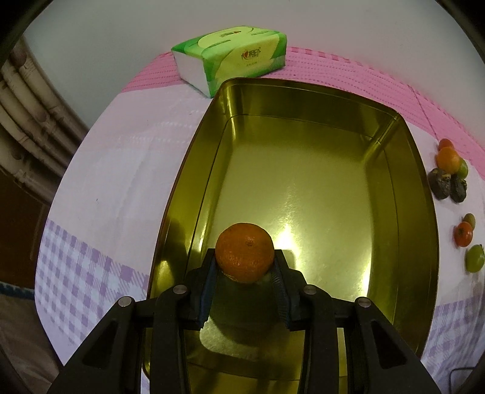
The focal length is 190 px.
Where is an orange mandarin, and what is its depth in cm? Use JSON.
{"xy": [245, 258], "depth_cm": 9.7}
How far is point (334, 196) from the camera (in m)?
0.141
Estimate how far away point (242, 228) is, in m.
0.108
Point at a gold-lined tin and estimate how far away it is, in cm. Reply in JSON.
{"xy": [333, 188], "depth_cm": 14.3}
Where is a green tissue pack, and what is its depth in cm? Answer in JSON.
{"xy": [233, 51], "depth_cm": 15.9}
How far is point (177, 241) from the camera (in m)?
0.108
